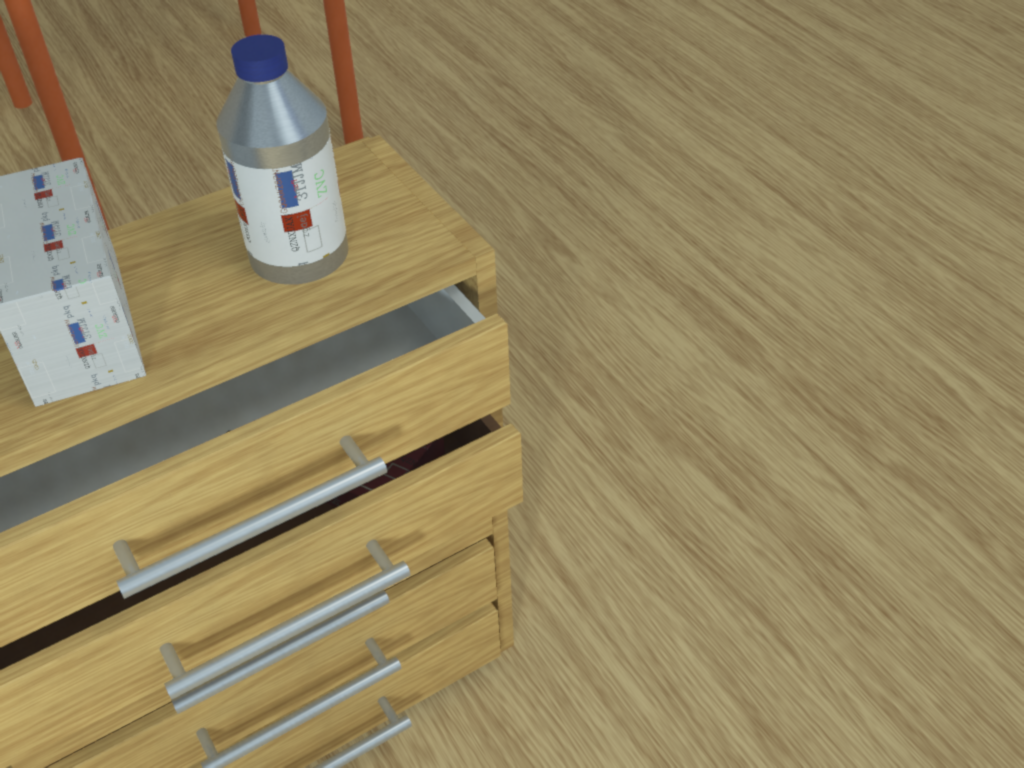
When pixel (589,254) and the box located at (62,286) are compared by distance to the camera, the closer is the box located at (62,286).
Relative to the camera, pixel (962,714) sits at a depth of 41 inches.
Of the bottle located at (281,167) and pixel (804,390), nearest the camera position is the bottle located at (281,167).
